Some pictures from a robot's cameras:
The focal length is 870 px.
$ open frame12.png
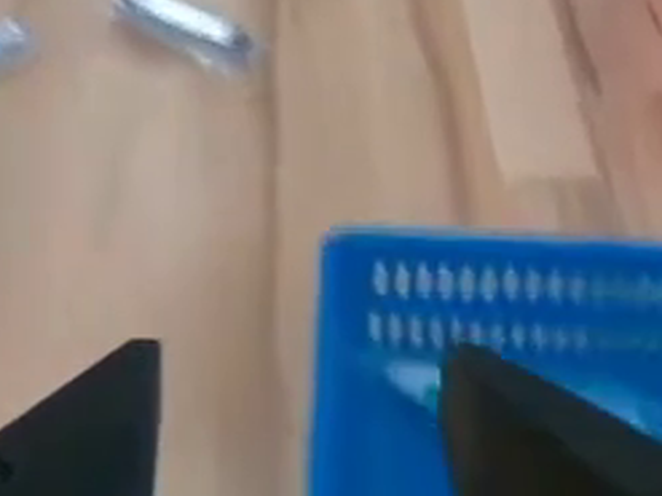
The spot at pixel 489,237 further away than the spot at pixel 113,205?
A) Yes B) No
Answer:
B) No
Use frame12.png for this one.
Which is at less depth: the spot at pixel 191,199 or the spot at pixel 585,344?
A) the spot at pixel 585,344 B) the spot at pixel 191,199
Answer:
A) the spot at pixel 585,344
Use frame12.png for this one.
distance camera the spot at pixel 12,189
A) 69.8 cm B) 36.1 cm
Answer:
B) 36.1 cm
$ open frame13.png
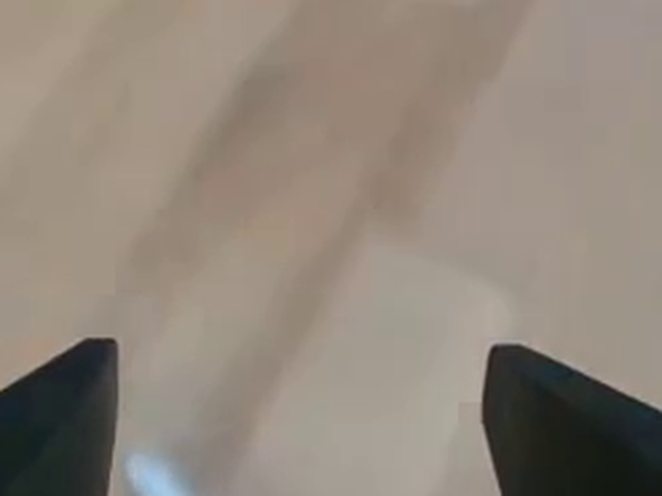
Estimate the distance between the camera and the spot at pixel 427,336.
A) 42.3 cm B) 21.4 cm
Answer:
B) 21.4 cm
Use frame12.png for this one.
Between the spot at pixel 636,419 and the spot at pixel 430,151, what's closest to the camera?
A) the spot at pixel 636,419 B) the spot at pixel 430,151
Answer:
A) the spot at pixel 636,419
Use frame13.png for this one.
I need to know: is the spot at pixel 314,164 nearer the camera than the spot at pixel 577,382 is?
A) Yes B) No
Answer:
B) No
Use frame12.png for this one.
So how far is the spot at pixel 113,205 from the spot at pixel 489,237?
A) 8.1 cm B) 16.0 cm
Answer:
B) 16.0 cm
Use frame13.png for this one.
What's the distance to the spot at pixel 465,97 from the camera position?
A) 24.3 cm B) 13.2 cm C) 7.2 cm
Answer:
A) 24.3 cm
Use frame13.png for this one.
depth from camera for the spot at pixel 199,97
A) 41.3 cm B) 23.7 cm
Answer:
B) 23.7 cm
